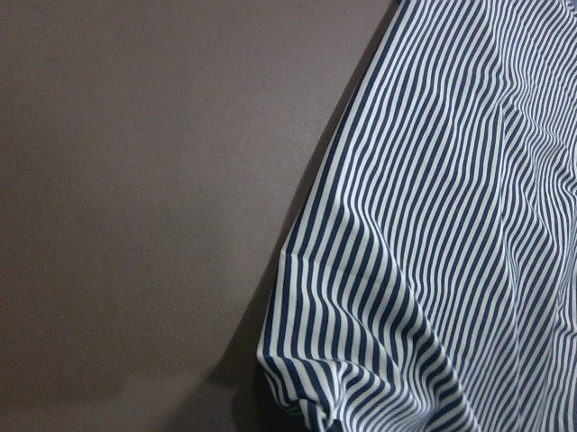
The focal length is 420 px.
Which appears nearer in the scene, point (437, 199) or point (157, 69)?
point (157, 69)

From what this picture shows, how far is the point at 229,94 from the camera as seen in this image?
190mm

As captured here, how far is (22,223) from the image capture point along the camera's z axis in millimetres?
143

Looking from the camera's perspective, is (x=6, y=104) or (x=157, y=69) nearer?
(x=6, y=104)

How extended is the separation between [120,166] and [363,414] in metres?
0.15

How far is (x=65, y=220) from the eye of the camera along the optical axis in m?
0.15

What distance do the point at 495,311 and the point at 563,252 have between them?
8.6 cm

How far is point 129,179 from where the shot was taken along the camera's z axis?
16.3 cm

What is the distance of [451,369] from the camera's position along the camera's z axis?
21.7 centimetres

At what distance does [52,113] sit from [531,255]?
0.961ft

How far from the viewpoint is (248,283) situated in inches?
7.34

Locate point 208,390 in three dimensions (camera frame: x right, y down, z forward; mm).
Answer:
(-33, 71, 173)

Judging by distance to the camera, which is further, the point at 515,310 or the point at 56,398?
the point at 515,310

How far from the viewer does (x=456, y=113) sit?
26.8cm

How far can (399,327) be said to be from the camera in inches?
8.20

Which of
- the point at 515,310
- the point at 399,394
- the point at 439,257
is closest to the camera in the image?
the point at 399,394

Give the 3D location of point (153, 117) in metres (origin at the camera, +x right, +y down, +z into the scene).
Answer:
(-0.055, -0.041, 0.170)

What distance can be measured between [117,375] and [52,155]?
8.4 centimetres

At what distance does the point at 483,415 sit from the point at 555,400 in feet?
0.25

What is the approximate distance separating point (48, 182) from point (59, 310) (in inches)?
1.78

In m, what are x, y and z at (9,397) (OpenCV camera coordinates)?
(-0.092, 0.059, 0.137)

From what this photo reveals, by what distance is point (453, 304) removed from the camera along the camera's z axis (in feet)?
0.81

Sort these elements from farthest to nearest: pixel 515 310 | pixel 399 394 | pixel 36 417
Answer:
1. pixel 515 310
2. pixel 399 394
3. pixel 36 417
